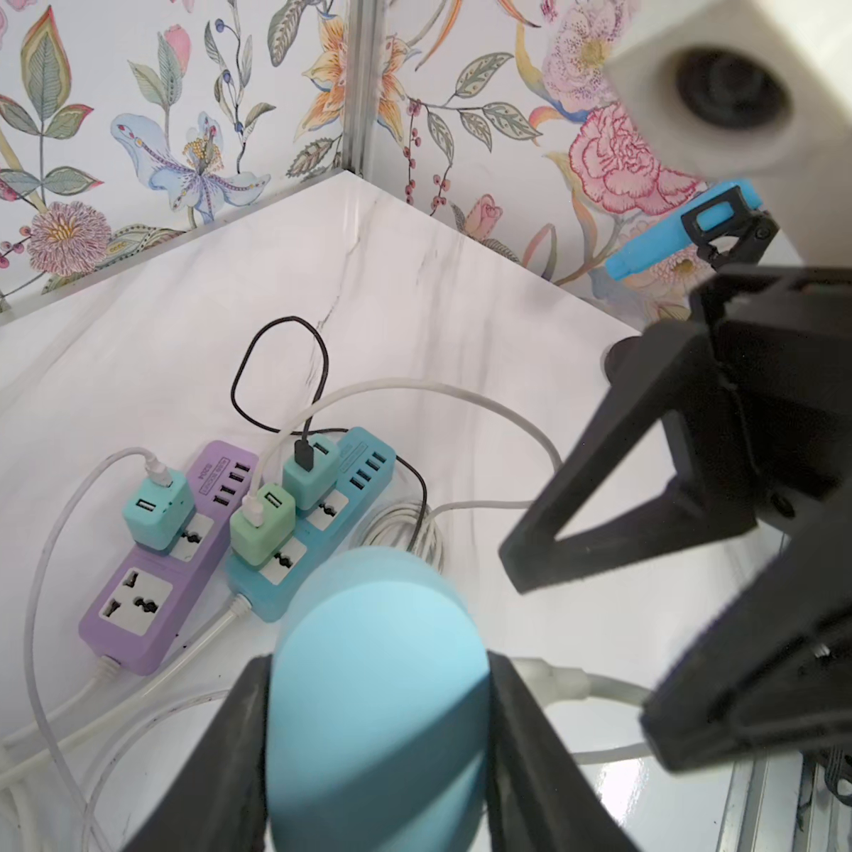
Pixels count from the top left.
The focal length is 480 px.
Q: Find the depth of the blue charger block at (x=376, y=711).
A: Roughly 75mm.
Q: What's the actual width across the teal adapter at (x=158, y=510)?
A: The teal adapter at (x=158, y=510): about 37mm.
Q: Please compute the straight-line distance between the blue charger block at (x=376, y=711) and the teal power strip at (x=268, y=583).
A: approx 272mm
